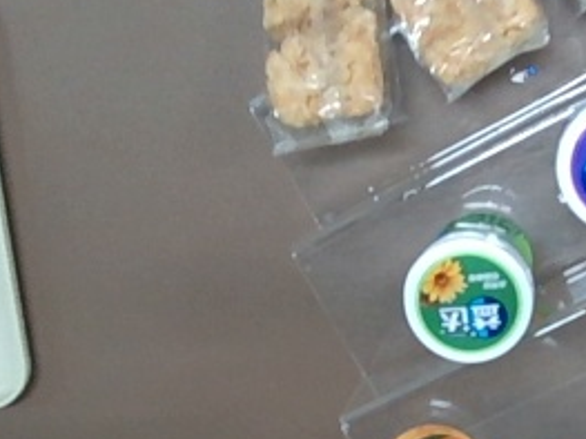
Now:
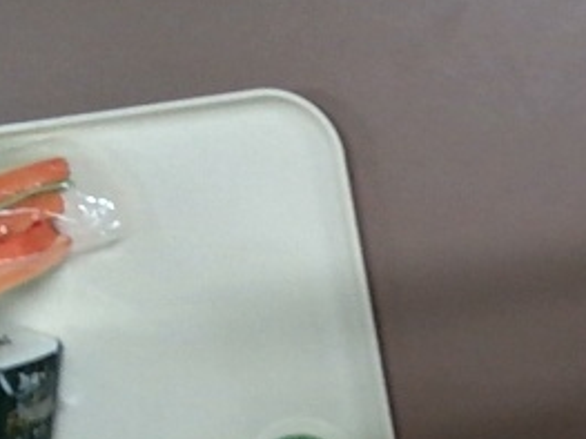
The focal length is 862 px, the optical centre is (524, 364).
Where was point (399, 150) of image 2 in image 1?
[26, 40]
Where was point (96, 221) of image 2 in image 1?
out of view
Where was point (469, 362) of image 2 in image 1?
[80, 223]
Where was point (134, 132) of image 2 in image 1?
out of view
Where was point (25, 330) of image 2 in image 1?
out of view
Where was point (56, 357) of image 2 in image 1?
out of view
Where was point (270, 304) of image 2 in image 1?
out of view
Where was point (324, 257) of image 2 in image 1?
out of view
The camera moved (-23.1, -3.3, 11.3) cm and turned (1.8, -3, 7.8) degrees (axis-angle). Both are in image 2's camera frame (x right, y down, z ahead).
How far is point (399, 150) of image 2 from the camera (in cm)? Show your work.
Same point in image 1: (26, 40)
Lens distortion: too large to triangulate
Depth by eye ≈ 41.1 cm
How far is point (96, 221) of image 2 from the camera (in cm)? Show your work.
Same point in image 1: out of view, so can't triangulate
Depth by eye ≈ 42.4 cm
